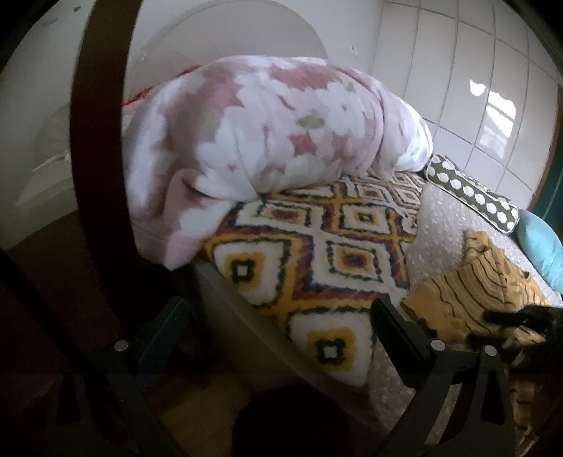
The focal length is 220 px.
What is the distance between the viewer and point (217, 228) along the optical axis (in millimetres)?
264

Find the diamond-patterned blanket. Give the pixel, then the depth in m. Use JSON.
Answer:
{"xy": [316, 252], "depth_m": 0.258}

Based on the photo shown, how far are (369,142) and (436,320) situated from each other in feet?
1.216

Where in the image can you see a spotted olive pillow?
(472, 193)

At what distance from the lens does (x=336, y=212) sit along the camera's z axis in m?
0.357

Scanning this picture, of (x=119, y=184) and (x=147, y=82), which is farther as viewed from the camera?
(x=147, y=82)

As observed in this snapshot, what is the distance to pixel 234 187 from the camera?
283 millimetres

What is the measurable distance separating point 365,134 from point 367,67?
210.2 cm

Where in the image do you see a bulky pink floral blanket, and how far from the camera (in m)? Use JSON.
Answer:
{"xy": [266, 140], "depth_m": 0.273}

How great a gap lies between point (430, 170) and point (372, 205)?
0.443 meters

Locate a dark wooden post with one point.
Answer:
[94,140]

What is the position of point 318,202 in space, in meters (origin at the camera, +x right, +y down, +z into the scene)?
(0.068, -0.060, 0.375)

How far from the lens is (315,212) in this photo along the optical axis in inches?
13.64

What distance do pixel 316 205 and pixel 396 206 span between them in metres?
0.189

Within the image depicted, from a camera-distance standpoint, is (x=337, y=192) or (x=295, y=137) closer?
(x=295, y=137)

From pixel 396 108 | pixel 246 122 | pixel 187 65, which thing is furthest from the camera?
pixel 187 65

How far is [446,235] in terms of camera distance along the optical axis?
356mm

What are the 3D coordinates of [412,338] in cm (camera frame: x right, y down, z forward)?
(5.3, 4.1, 6.8)

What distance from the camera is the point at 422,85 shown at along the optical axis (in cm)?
137.8

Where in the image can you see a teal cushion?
(542,246)

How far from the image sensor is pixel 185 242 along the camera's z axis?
237 mm

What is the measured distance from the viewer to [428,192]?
0.536 meters
